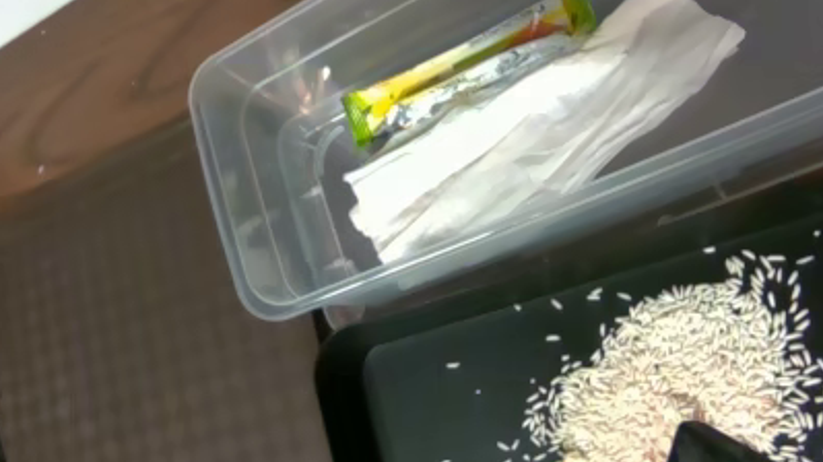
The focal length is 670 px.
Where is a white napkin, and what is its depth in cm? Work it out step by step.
Pixel: (518, 147)
Opposite edges: (376, 243), (701, 10)
Size in the image = sqrt((701 - 376)**2 + (243 - 10)**2) = 400 px
Physical size ~ 19.2 cm
Distance from the camera = focal length * physical size / size in the image = 670 * 19.2 / 400 = 32.2 cm
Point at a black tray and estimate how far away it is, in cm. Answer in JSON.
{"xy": [417, 413], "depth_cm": 35.3}
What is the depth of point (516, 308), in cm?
34.0
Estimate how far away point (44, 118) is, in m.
0.512
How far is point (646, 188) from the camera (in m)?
0.293
